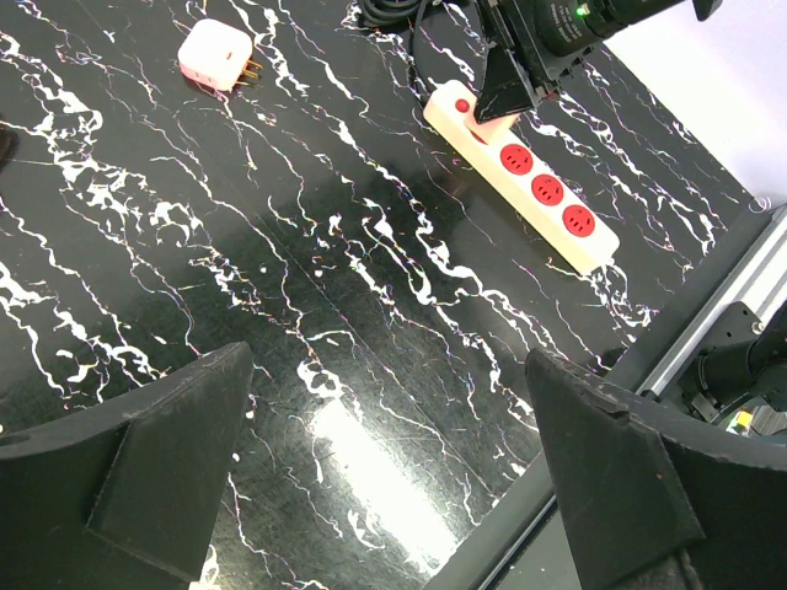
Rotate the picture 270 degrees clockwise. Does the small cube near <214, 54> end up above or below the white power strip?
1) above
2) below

2

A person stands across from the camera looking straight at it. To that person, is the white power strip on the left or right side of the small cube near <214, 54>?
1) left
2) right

1

